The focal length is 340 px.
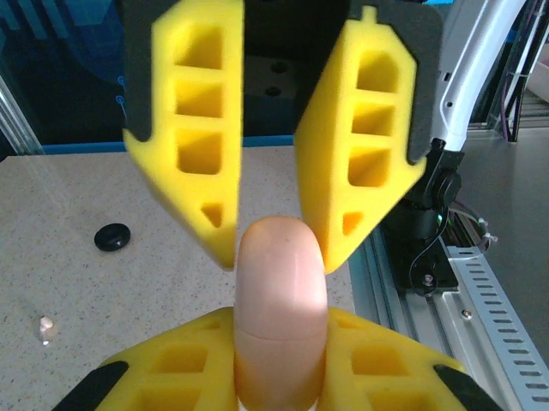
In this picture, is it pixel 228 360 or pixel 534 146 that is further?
pixel 534 146

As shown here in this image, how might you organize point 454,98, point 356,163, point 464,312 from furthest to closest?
point 464,312
point 454,98
point 356,163

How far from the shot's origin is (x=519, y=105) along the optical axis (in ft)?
1.994

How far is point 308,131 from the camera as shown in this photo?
108mm

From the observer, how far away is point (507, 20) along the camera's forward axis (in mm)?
304

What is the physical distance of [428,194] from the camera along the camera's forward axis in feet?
1.175

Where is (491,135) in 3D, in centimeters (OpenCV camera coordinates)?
(42.3, -13.5, 64.5)

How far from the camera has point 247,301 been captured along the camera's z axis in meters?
0.065

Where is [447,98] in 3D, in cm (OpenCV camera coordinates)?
(17.0, -10.5, 32.5)

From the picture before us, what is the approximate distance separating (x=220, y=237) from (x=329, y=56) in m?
0.057

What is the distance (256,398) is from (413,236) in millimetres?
398

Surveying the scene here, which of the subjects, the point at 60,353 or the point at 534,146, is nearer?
the point at 60,353

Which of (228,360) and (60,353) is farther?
(60,353)

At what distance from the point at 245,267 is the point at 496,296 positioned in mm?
409

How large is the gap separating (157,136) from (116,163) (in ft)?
2.193

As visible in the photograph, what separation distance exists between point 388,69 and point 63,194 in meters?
0.655

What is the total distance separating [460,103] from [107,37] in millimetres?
614

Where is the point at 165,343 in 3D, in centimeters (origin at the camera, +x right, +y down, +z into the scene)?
(-2.2, 2.8, 6.7)

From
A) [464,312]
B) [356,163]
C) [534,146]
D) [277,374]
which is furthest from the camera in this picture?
[534,146]

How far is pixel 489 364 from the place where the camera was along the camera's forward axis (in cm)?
31.8

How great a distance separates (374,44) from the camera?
80 mm

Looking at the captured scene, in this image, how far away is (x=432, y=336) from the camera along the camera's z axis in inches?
13.57

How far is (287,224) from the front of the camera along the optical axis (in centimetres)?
7.2
